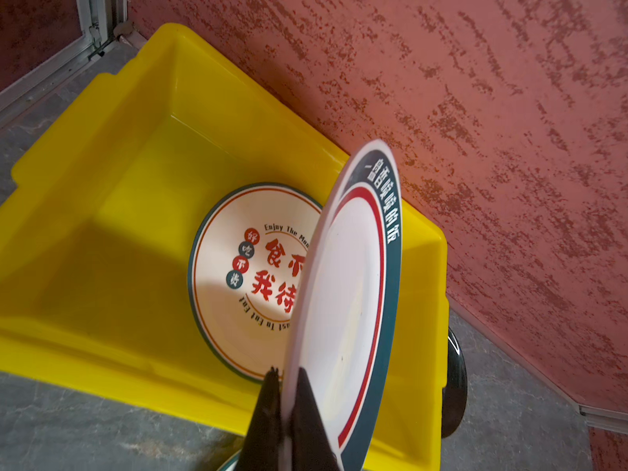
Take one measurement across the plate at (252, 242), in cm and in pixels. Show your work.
Real size ≈ 17.6 cm
Edges: (223, 362), (268, 182)
Size in pixels = √((268 − 223)² + (362 − 182)²) = 186 px
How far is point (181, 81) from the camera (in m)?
0.250
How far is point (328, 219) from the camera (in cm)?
9.0
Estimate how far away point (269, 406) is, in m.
0.076
